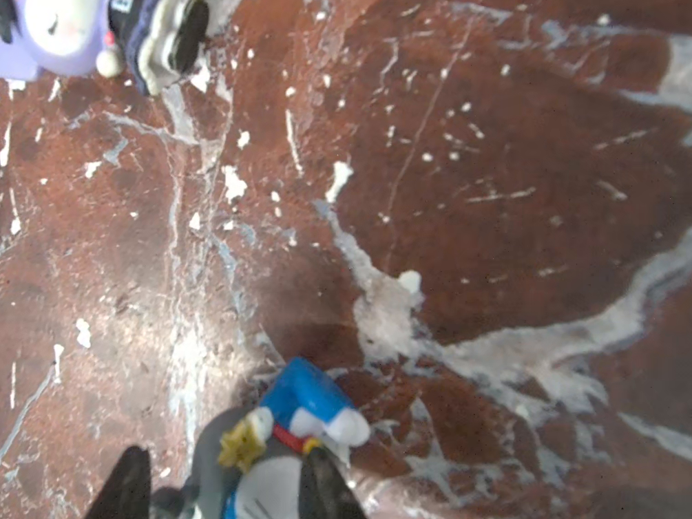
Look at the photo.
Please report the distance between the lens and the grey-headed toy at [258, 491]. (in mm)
The grey-headed toy at [258, 491] sits 107 millimeters from the camera.
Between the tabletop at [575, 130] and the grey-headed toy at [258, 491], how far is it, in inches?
Taking depth into account, the grey-headed toy at [258, 491] and the tabletop at [575, 130] are 4.0 inches apart.
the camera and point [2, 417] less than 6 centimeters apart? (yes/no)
No
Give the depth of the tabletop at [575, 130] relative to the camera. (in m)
From the viewpoint of this photo, the tabletop at [575, 130] is 0.117 meters away.
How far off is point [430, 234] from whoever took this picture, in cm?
The z-distance from the camera to point [430, 234] is 12.3 centimeters.
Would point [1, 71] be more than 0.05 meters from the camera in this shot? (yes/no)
Yes
